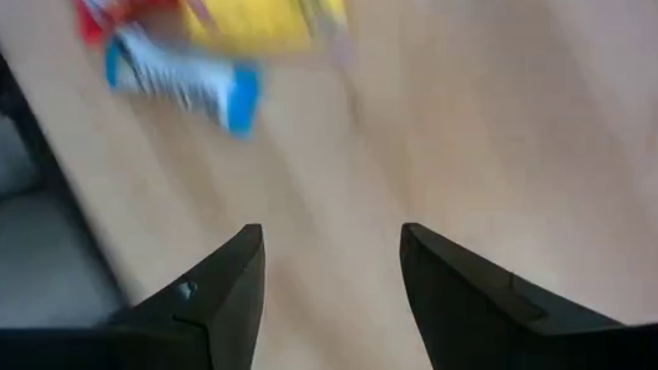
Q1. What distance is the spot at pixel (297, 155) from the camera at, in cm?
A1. 20.8 centimetres from the camera.

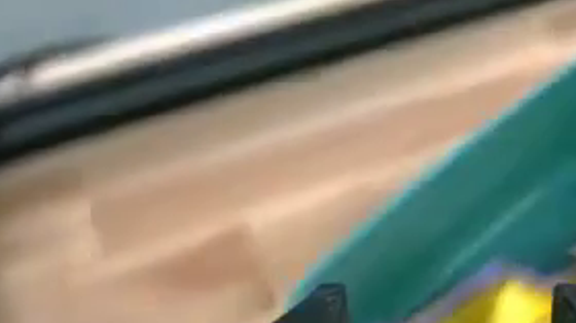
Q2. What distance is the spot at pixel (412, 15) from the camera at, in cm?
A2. 31.1 centimetres from the camera.

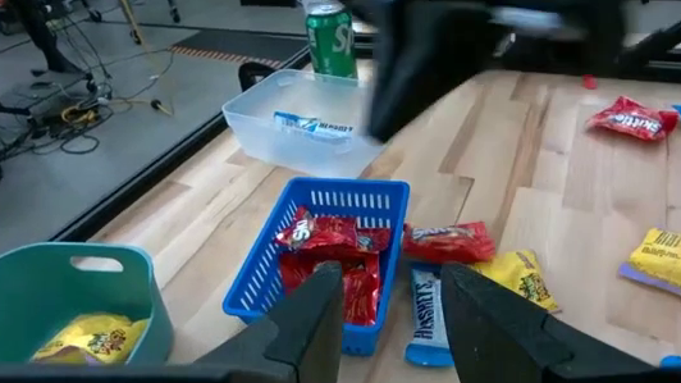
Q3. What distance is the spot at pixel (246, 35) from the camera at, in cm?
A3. 377.3 centimetres from the camera.

